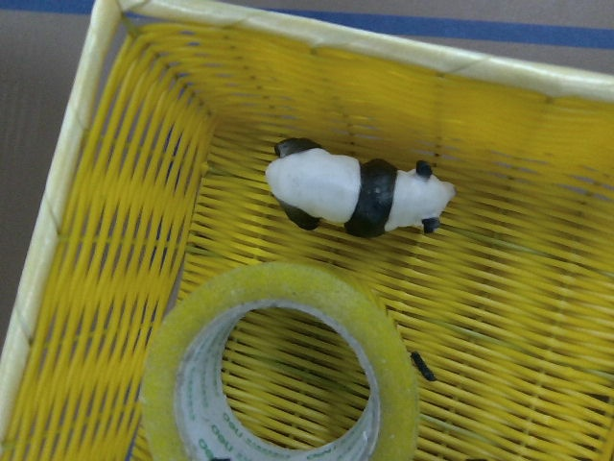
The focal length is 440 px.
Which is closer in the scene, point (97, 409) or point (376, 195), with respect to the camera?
point (376, 195)

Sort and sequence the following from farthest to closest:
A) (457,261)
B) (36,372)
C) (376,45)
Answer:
(457,261), (36,372), (376,45)

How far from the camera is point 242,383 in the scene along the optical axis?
0.767 feet

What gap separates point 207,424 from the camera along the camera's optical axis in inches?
8.32

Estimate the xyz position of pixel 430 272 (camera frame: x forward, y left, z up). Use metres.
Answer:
(0.222, -0.062, -0.022)

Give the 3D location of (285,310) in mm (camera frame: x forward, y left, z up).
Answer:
(232, 11, -43)

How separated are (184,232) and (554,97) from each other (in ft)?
0.599

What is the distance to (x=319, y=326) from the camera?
0.230m

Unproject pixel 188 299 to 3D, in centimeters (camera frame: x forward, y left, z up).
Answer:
(19.1, 5.1, -3.0)

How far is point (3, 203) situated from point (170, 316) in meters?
0.148

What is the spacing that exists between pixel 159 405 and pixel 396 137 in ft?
0.535

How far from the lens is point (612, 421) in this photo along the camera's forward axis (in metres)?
0.203

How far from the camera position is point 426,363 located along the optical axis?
0.724 ft

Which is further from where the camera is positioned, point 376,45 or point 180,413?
point 180,413

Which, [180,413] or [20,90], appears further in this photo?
[20,90]

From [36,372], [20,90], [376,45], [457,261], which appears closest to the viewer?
[376,45]

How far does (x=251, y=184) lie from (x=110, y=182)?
7.1 centimetres

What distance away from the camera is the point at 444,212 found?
0.220m

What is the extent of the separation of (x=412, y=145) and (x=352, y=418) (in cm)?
14.0

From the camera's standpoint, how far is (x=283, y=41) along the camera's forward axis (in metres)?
0.177

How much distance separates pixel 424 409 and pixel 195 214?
156 mm

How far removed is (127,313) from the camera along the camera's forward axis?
22.4cm

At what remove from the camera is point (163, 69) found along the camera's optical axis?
0.206 meters
